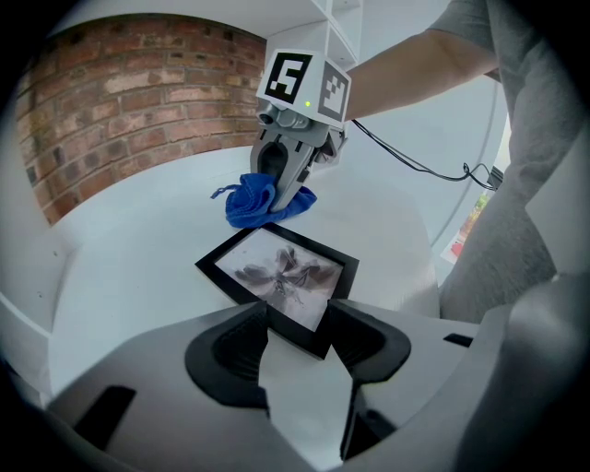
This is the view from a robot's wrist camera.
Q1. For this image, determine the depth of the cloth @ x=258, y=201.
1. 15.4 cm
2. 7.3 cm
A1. 1.

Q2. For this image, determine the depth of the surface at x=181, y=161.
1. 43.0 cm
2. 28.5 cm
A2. 2.

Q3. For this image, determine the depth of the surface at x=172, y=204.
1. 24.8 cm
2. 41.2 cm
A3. 1.

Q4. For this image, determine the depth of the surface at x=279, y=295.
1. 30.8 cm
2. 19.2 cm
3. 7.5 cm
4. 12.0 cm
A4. 4.

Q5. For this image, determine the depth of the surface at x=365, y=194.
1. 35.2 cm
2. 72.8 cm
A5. 1.

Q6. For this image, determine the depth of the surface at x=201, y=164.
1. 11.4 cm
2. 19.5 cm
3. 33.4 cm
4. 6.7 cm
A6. 3.

